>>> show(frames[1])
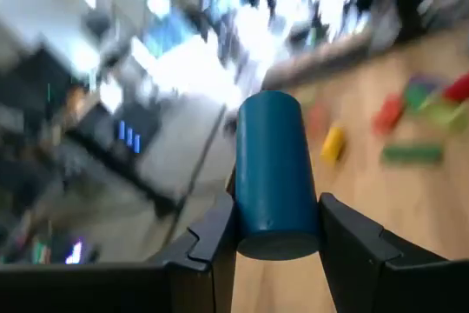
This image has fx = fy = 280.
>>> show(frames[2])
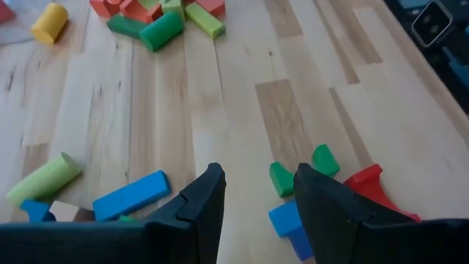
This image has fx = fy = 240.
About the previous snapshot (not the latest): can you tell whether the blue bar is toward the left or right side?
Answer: Left.
